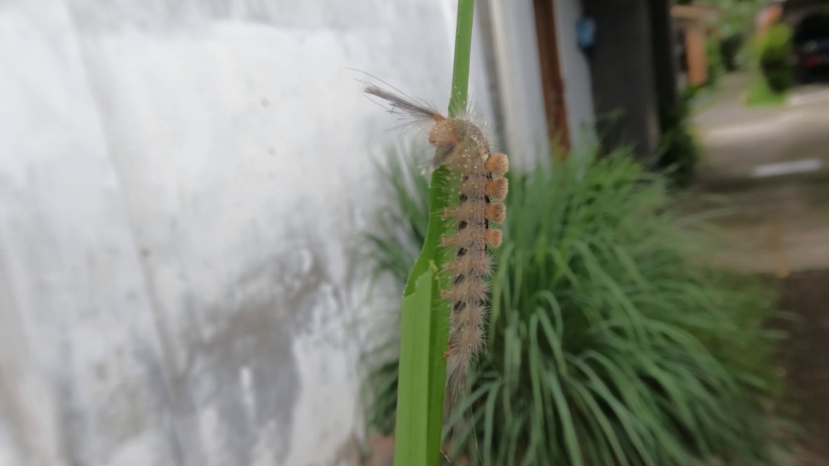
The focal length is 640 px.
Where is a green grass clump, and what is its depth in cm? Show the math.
Location: (598, 330)
Endpoints: (386, 217), (771, 419)
Size in pixels = √((771 − 386)² + (419 − 217)²) = 435 px
Real size ≈ 105.0 cm
Distance = focal length × real size ÷ size in pixels = 640 × 105.0 ÷ 435 = 154.5 cm
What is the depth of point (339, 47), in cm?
153.8
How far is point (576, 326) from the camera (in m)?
1.552
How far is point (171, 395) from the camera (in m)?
1.047
